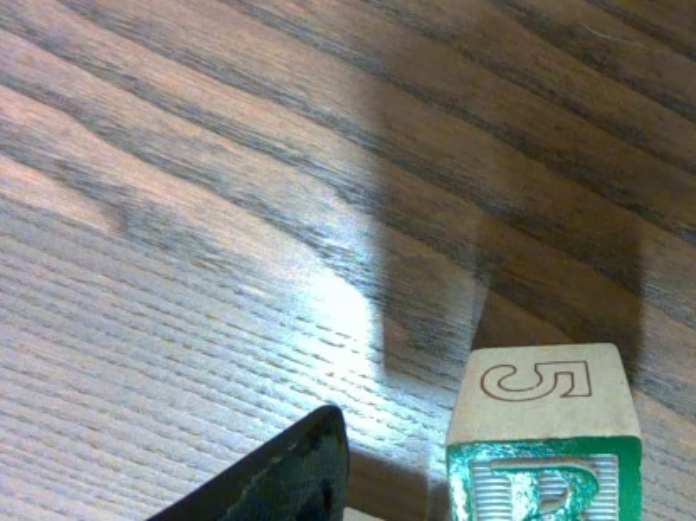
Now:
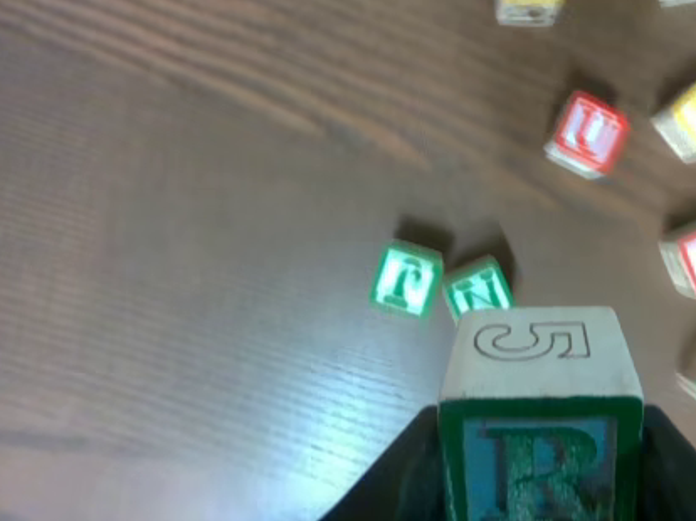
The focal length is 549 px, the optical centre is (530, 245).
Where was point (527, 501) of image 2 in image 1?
moved
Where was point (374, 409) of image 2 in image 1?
out of view
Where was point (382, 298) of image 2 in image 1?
out of view
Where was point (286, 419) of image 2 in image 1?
out of view
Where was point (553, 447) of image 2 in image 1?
moved
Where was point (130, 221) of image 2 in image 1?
out of view
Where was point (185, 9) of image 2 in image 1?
out of view
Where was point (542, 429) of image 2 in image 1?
moved
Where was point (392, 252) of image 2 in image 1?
out of view
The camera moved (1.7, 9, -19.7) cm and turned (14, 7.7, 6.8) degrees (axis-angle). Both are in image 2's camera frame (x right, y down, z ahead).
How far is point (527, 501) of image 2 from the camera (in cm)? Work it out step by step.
Same point in image 1: it moved, so can't triangulate
Depth by eye ≈ 8.0 cm
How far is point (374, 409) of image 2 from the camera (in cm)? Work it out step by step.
Same point in image 1: out of view, so can't triangulate
Depth by eye ≈ 29.6 cm
